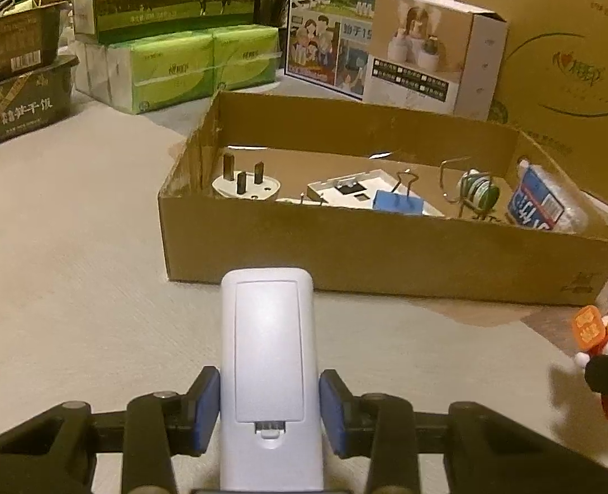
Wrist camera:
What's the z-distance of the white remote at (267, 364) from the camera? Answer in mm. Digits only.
144
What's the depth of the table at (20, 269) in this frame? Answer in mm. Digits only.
255
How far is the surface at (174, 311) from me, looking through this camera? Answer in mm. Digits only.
243
